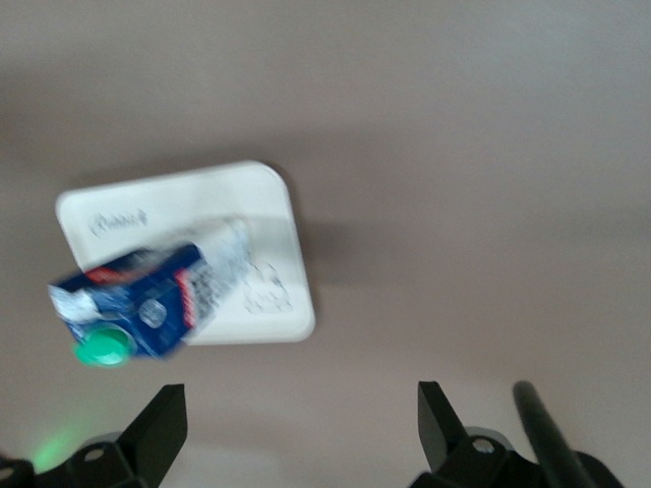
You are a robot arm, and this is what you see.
1. Not the pixel distance, the real one: how far is the spot at pixel [426, 405] from the spot at pixel [55, 65]?
Close to 20.1 in.
2. Which object lies further away from the lens, the spot at pixel [570, 414] or the spot at pixel [561, 45]?
The spot at pixel [570, 414] sits farther back.
3. At what distance from the camera does the spot at pixel [129, 271] appear?
Close to 11.7 in.
4. For the spot at pixel [55, 65] and the spot at pixel [558, 186], which is farther from the camera?
Farther: the spot at pixel [55, 65]
5. Tell me if the spot at pixel [426, 405] is beyond 9 in from the camera. Return a boolean.
false
6. how far away is the spot at pixel [393, 248] from the camera in this shot
16.9 in or so.
